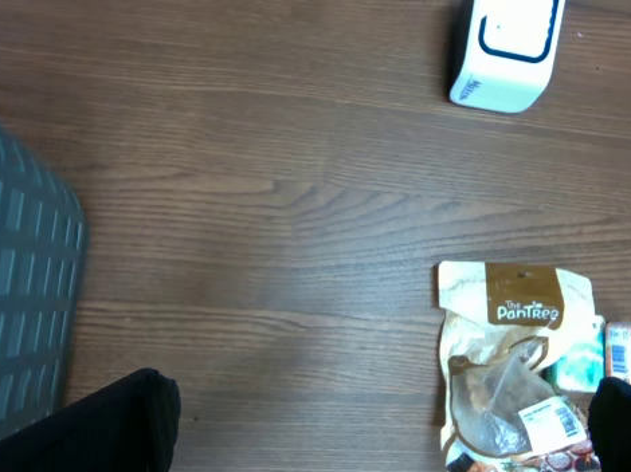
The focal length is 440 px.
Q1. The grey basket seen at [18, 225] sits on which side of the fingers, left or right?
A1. left

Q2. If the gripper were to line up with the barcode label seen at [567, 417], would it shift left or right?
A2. right

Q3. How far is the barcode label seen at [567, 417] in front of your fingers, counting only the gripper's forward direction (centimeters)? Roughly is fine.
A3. 20 cm

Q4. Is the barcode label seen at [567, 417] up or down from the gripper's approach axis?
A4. down

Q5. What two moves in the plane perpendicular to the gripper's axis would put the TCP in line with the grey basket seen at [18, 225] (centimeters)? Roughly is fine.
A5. 21 cm to the left, 3 cm down

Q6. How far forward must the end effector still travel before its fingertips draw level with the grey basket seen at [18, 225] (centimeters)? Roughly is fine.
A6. 16 cm

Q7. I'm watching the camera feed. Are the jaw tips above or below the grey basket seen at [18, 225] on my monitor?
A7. below

